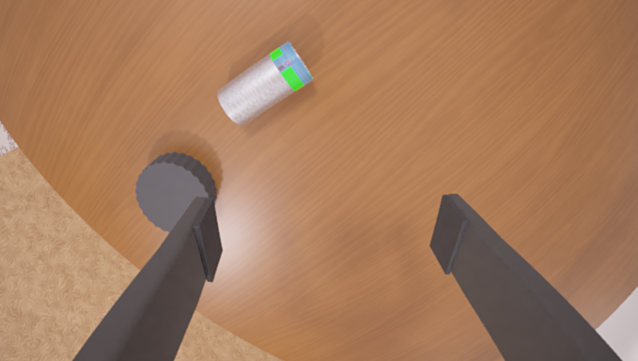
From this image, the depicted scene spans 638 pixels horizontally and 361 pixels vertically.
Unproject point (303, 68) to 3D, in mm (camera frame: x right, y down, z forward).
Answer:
(-8, -58, 146)

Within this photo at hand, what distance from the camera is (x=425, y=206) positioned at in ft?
0.718

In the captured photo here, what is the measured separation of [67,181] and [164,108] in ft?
0.421

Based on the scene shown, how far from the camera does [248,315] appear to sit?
264 millimetres

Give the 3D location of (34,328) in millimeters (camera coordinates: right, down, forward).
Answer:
(-435, 242, 263)

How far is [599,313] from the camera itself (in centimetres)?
39.2

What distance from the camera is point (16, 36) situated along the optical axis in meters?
0.130

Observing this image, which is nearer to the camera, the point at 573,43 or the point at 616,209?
the point at 573,43

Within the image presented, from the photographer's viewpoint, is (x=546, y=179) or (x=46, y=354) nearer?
(x=546, y=179)

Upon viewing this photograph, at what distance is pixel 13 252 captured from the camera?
0.970ft

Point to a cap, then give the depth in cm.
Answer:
[172, 187], 17.9 cm

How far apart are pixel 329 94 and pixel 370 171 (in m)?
0.061

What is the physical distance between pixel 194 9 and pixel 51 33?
0.128 metres

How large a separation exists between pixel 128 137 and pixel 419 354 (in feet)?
1.303

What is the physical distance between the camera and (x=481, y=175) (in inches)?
8.29

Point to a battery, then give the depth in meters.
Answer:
[264, 85], 0.148 meters

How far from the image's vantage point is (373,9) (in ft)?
0.510

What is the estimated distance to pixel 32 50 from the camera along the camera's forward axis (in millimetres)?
139
